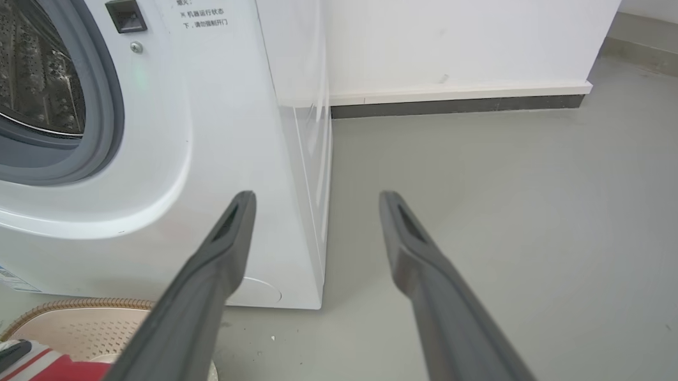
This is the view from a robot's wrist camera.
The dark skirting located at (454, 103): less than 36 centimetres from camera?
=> Nope.
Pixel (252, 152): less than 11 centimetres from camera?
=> Nope.
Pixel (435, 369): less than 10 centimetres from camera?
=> Yep.
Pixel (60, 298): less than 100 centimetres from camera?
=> Yep.
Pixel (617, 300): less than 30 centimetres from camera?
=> Nope.
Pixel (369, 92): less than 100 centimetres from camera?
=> Yep.
